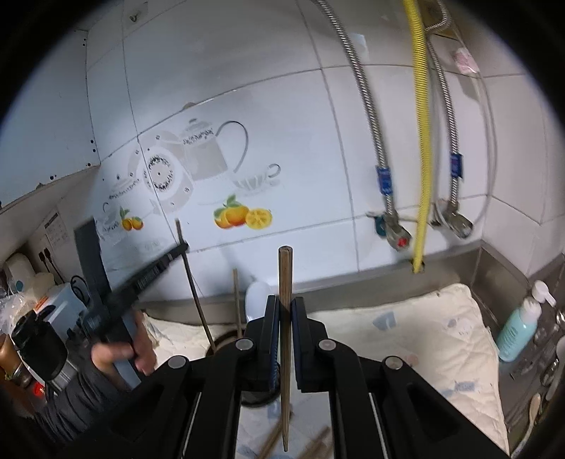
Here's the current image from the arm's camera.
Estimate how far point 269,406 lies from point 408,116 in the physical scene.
approximately 53.0cm

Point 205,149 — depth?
approximately 30.5cm

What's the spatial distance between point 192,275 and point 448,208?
approximately 50.8cm

